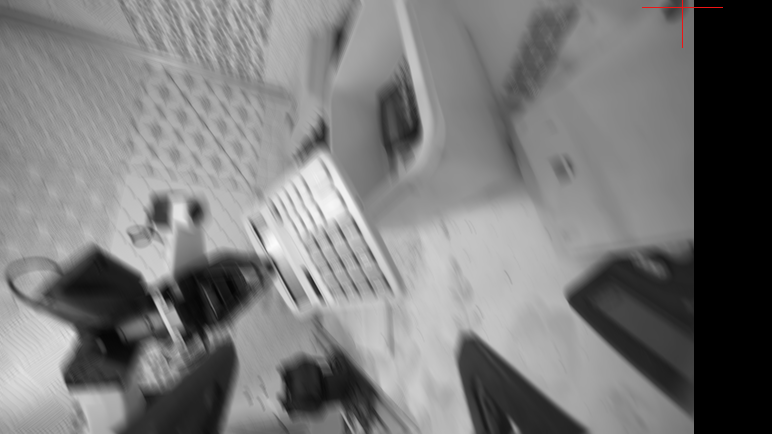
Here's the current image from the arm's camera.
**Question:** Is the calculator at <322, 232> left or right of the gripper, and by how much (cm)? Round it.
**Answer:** 2 cm left

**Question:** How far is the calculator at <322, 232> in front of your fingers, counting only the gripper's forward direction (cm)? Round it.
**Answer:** Roughly 10 cm

